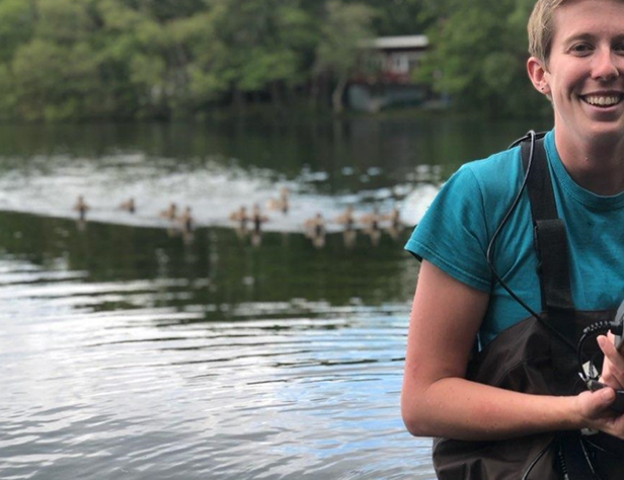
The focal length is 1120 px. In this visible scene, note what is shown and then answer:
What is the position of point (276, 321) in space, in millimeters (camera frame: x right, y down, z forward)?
(-297, 675, 9311)

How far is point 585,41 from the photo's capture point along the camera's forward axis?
3162mm

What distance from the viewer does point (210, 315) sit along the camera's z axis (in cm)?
975

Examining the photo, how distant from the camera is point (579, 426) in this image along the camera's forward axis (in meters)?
3.05

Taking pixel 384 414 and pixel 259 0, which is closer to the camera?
pixel 384 414

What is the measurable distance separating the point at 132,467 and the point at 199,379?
177 centimetres

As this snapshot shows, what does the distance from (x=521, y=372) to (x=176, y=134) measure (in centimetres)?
6083

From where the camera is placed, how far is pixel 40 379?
704cm

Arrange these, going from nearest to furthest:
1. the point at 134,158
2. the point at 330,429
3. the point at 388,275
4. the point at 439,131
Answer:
the point at 330,429, the point at 388,275, the point at 134,158, the point at 439,131

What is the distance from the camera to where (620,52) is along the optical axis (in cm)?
315

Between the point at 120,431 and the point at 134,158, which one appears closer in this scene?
the point at 120,431

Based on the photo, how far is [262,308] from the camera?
10167 millimetres

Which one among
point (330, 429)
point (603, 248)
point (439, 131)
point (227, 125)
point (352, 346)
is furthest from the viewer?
point (227, 125)

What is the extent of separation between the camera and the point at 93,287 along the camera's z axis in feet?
38.5

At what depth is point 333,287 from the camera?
11.7 metres

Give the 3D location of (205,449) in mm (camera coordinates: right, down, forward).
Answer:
(-506, 991, 5364)

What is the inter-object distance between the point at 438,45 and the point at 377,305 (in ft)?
232

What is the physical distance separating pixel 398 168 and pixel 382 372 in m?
27.1

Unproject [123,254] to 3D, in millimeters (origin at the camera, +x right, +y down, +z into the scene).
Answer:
(-2573, 198, 15374)

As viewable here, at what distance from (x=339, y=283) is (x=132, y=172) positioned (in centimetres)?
2398

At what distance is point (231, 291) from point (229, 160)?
95.3 ft

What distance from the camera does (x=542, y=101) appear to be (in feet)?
234

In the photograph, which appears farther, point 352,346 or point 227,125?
point 227,125
